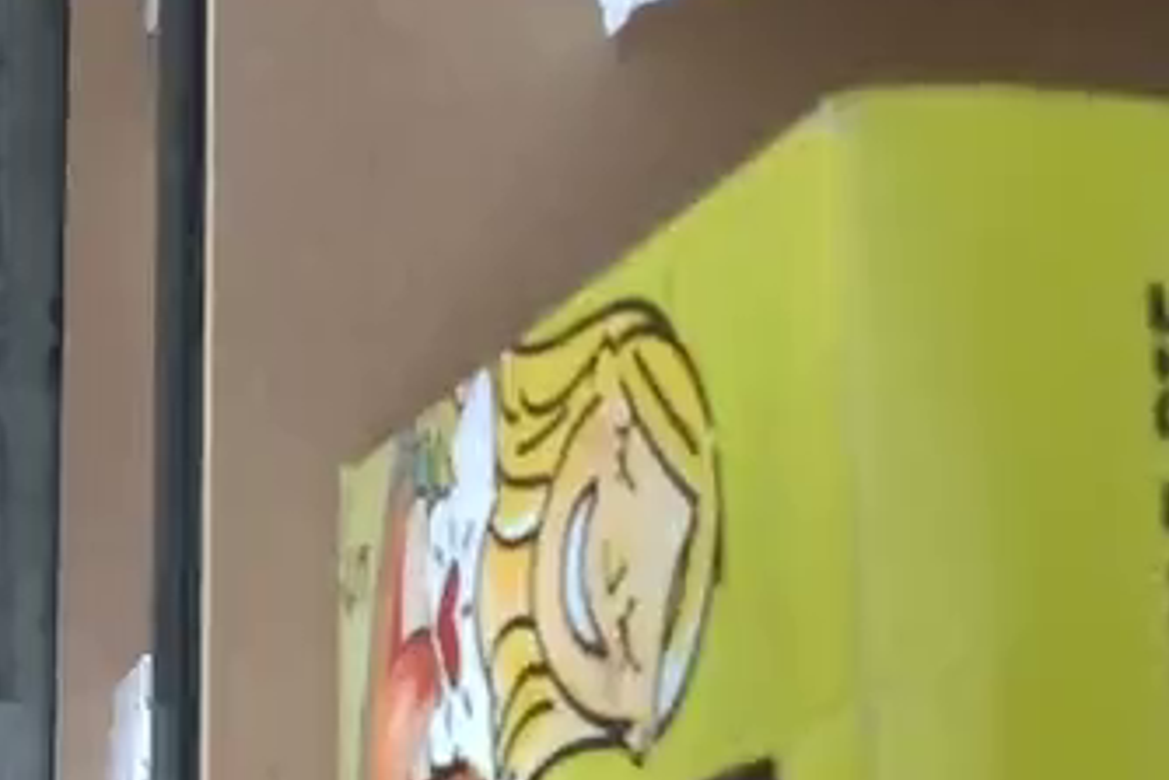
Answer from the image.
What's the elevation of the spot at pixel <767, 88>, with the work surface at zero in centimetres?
~0.0 centimetres.
